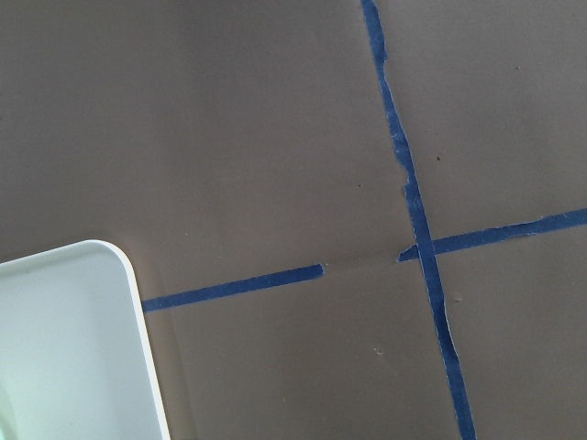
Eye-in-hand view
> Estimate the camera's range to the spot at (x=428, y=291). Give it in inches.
around 11.3 inches
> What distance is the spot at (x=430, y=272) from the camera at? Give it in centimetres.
around 28.8 centimetres
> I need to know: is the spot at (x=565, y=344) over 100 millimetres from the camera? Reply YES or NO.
YES
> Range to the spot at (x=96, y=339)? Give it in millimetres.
around 352 millimetres
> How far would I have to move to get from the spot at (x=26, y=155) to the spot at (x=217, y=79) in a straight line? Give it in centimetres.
around 18.8 centimetres
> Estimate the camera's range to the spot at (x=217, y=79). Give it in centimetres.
around 32.4 centimetres
